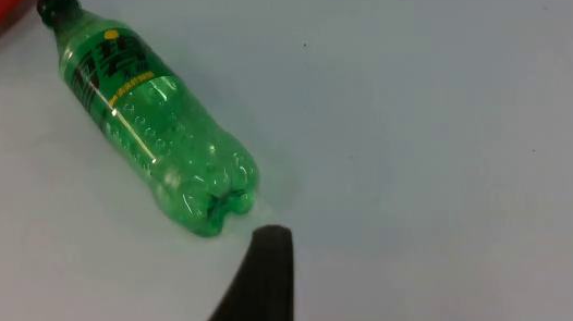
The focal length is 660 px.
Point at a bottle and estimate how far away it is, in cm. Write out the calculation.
Location: (200, 174)
Endpoints: (107, 138), (175, 75)
Size in the image = √((175 - 107)² + (138 - 75)²) = 93 px
Physical size ≈ 6.2 cm
Distance = focal length × physical size / size in the image = 660 × 6.2 / 93 = 44.0 cm
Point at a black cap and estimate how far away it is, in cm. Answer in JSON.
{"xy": [55, 0], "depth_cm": 52.0}
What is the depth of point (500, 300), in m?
0.393
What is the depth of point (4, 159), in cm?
47.4
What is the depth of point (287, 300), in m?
0.091
